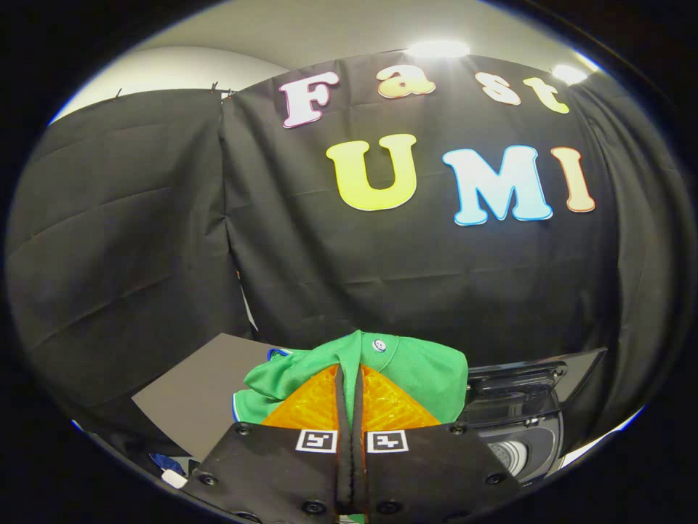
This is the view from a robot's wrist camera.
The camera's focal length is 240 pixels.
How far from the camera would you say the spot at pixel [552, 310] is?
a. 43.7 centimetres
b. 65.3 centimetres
b.
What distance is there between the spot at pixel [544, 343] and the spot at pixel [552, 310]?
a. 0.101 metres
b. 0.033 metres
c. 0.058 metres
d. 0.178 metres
d.
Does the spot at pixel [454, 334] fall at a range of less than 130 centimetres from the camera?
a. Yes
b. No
a.
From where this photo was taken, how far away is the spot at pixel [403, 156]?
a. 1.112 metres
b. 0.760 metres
b.
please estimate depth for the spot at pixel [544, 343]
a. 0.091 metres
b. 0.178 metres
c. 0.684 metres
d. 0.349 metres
c.
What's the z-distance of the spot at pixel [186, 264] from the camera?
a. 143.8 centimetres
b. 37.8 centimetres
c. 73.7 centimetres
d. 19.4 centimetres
c.
